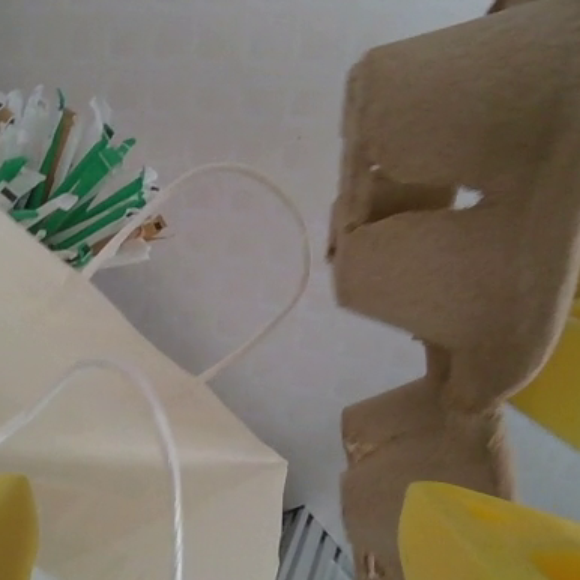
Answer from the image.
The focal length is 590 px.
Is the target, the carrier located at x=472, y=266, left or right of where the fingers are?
The carrier located at x=472, y=266? right.
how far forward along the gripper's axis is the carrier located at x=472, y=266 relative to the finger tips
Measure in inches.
Estimated 1.9 inches.
